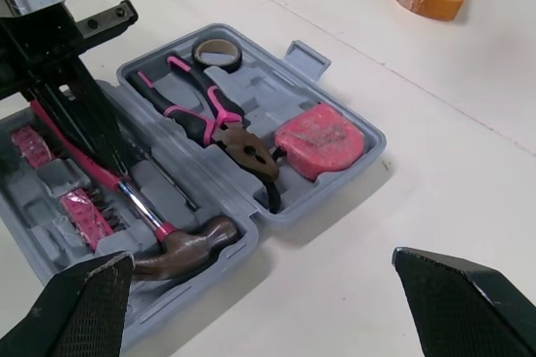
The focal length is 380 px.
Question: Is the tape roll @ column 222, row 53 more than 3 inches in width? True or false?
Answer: False.

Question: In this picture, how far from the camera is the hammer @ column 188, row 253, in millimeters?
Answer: 226 millimeters.

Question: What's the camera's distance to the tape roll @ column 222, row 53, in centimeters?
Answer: 34.5 centimeters from the camera.

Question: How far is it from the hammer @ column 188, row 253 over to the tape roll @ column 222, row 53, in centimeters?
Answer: Best guess: 21.2 centimeters.

